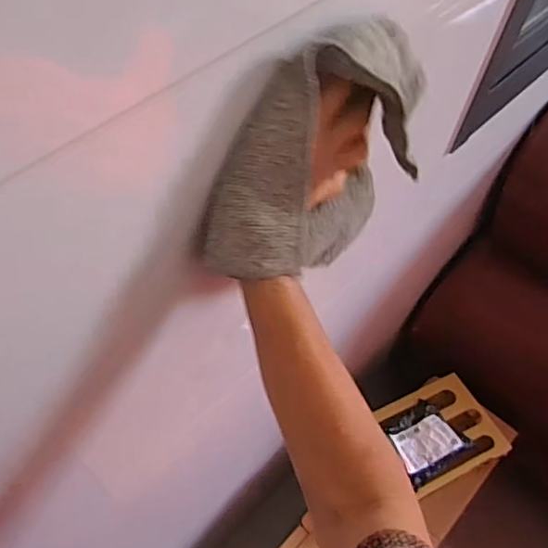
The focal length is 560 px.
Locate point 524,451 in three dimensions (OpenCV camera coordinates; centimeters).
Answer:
(59.0, 43.1, 132.9)

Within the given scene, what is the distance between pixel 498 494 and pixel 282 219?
1.334 meters

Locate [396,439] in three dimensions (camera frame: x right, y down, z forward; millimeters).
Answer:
(216, 304, 989)

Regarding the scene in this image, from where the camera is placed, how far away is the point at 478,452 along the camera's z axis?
38.89 inches

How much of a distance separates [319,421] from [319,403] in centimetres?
1.2

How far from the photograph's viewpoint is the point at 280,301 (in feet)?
1.198

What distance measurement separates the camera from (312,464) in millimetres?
362

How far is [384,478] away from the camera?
1.119ft

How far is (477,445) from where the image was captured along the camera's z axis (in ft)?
3.233

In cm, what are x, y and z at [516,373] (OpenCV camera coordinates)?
(55.6, 24.2, 131.8)

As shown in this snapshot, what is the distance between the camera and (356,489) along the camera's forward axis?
0.343 meters

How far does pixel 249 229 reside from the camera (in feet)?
1.129

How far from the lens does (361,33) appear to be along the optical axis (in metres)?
0.353

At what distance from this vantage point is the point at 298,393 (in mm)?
366
